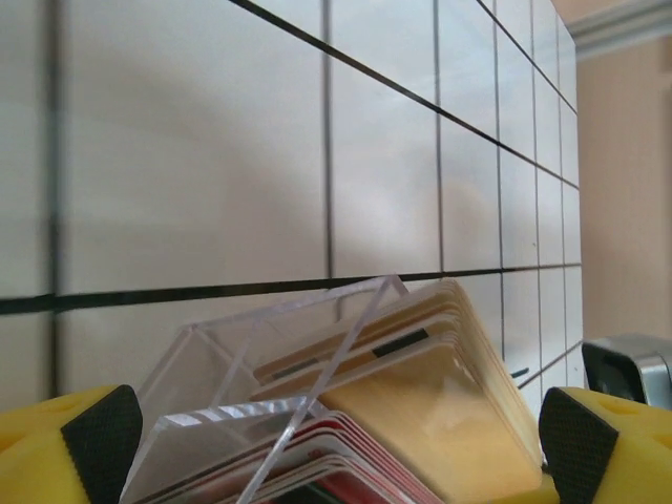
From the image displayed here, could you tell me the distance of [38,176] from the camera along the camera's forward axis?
97mm

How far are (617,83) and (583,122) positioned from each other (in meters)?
0.06

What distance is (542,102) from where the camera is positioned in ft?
1.40

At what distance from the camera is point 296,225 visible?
16.0 centimetres

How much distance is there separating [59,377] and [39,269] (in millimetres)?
27

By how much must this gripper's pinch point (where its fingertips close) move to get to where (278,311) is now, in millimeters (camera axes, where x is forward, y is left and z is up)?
(59, 22, 13)

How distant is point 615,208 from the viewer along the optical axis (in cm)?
56.6

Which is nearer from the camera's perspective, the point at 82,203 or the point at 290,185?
the point at 82,203

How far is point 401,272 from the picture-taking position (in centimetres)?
21.5

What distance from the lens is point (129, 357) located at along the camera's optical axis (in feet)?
0.37

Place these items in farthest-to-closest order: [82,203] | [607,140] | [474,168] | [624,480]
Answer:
[607,140], [474,168], [82,203], [624,480]

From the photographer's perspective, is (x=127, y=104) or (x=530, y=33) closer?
(x=127, y=104)

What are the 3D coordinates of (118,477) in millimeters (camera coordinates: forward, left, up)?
(87, 46, -47)

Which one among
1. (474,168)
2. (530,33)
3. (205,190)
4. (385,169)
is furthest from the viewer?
(530,33)

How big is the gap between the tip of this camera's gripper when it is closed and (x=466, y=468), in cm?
6.3

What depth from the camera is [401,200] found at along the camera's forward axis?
8.54 inches

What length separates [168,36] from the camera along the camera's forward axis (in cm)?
12.2

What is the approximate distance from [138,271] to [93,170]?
29 millimetres

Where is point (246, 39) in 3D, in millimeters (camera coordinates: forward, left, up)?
(144, 31, 75)

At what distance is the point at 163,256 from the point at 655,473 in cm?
11.8

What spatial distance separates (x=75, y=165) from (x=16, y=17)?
34 mm

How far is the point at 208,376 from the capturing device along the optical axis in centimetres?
13.0

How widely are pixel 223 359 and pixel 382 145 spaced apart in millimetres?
128

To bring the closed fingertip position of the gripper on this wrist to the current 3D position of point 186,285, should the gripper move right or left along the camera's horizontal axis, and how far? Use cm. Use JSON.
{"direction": "left", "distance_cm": 4.6}

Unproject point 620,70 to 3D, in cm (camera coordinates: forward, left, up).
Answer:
(57.1, -39.8, 25.5)

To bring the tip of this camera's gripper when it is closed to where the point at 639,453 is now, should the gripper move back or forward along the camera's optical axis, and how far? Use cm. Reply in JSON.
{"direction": "back", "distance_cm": 2.9}

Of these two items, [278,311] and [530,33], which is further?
[530,33]
